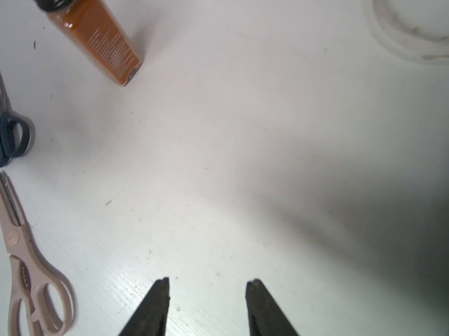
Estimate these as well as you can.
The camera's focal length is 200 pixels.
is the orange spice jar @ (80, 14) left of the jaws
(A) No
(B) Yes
B
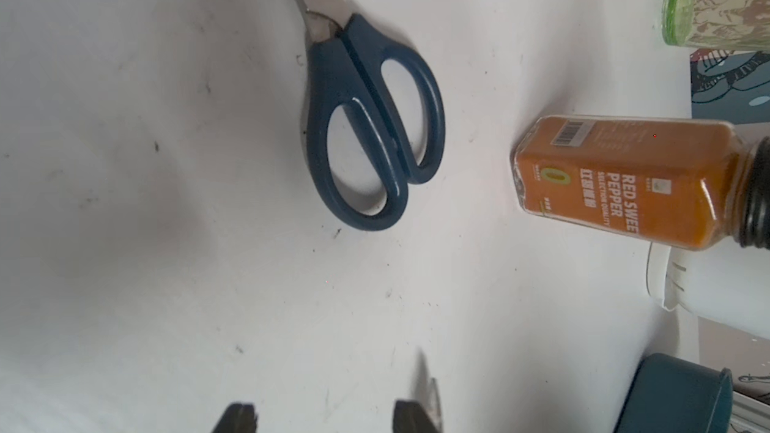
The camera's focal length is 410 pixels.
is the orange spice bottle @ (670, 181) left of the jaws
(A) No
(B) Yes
A
